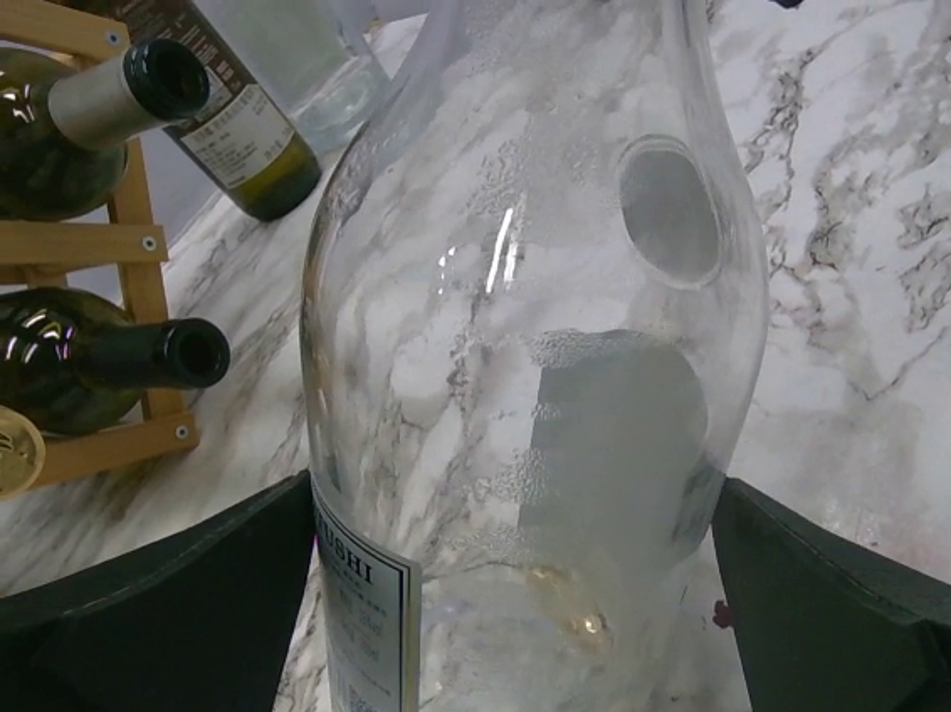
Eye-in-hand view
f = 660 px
Suppose two grippers wait at opposite side edges of the image. Which one, left or right, has the shorter reach to the dark-necked bottle at [79, 361]? -> Left
Which half of the photo would you search to find the part of the wine rack at [39, 252], left or right? -> Left
Should the camera swing right or left to bring the slat at [84, 37] toward the centre of the view? -> Left
If I flick the slat at [84, 37] sideways toward whichever left-or-right border of the image is farthest, does it go right or left? -> Right
